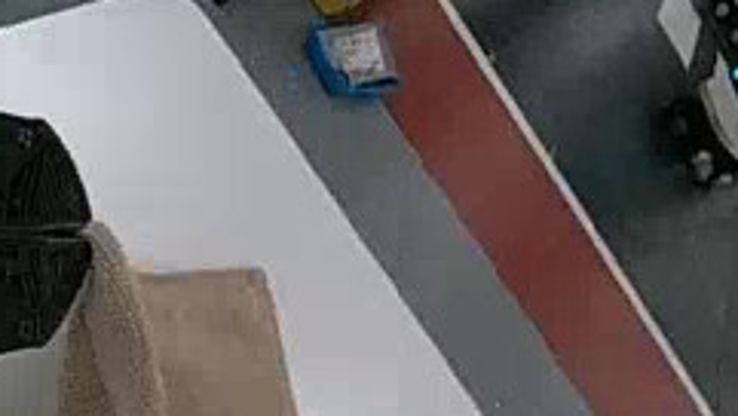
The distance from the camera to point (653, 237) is 3.6 m.
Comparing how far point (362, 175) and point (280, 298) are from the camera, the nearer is point (280, 298).
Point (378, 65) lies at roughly 2.0 m from the camera.
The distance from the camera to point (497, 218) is 2.5 m.
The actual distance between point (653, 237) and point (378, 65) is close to 2.2 m.
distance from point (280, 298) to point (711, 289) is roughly 4.1 m
